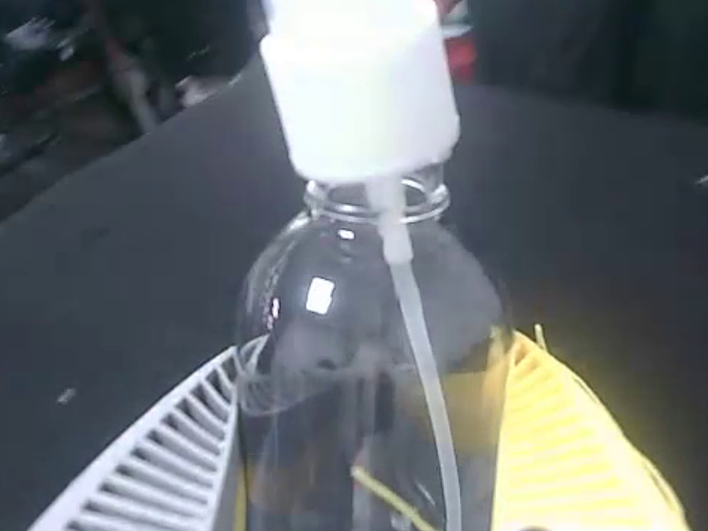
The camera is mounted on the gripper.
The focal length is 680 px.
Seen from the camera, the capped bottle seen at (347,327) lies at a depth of 10 cm.
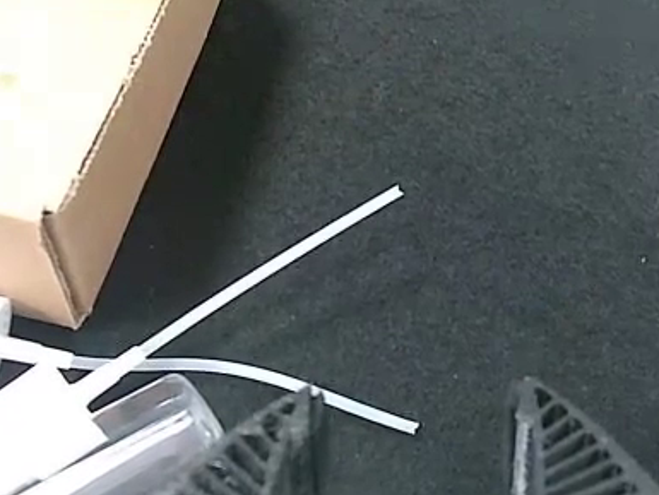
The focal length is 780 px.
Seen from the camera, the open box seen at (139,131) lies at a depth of 21 cm.
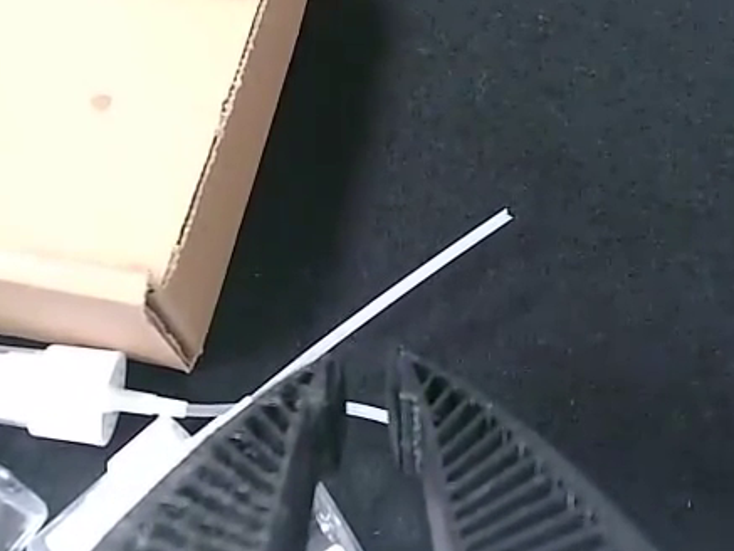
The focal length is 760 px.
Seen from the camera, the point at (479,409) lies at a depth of 12 cm.
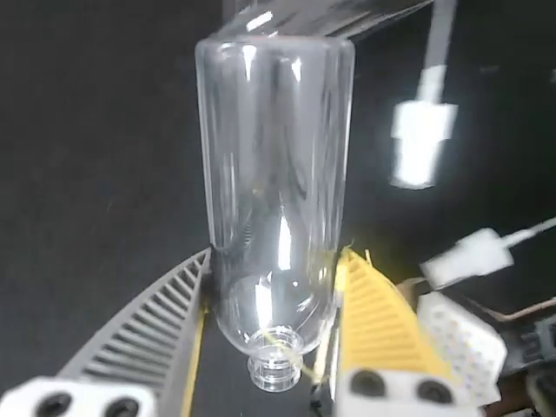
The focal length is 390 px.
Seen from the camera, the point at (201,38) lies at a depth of 20 cm.
